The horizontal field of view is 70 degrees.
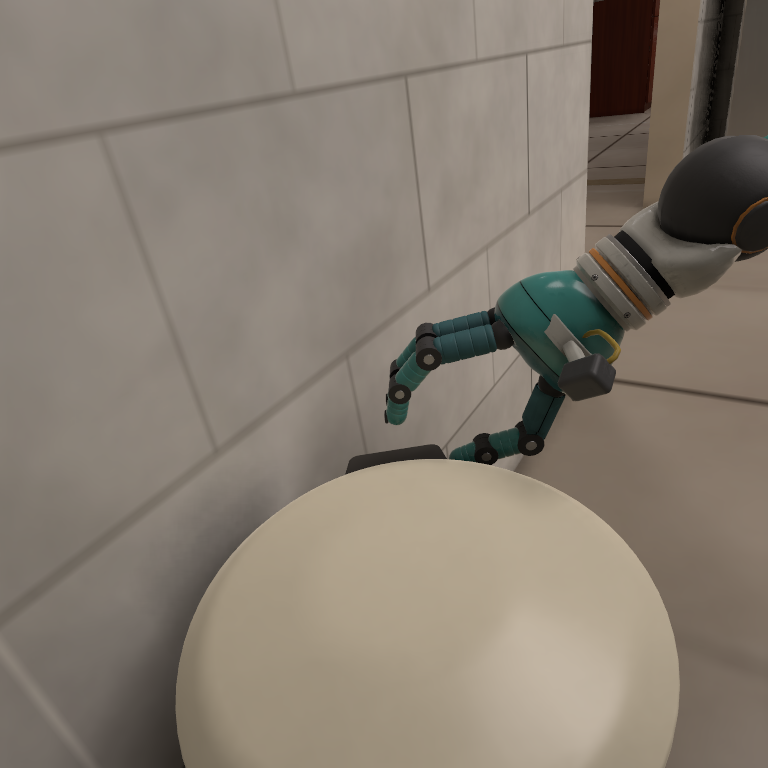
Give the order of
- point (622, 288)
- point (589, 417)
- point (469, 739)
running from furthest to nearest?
point (589, 417) > point (622, 288) > point (469, 739)

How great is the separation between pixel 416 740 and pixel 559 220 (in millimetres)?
850

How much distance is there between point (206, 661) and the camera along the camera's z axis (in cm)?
26.4

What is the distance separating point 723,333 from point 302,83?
45.85 inches

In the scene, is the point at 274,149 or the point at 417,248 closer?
the point at 274,149

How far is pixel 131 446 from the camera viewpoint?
31.4 centimetres

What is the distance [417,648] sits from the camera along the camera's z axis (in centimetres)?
23.7

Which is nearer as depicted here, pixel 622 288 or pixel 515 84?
pixel 622 288

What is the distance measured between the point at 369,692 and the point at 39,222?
10.09 inches

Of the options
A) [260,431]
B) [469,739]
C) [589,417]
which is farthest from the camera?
[589,417]

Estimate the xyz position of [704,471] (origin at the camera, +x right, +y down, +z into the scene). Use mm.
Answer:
(497, 136, 852)

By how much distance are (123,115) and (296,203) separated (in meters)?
0.133

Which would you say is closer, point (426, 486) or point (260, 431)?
point (426, 486)

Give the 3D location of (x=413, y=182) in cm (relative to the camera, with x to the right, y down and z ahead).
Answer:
(2.8, -19.0, 51.7)

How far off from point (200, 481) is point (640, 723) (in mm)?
273

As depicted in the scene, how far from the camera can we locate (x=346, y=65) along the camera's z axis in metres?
0.414

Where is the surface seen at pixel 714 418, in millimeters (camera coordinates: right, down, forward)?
(578, 60, 961)

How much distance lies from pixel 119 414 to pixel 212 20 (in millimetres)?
230

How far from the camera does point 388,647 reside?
0.786 ft

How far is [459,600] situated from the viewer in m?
0.254

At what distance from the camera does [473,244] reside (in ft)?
2.124

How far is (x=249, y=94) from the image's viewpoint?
344 millimetres

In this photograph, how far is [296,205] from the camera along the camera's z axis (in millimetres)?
393
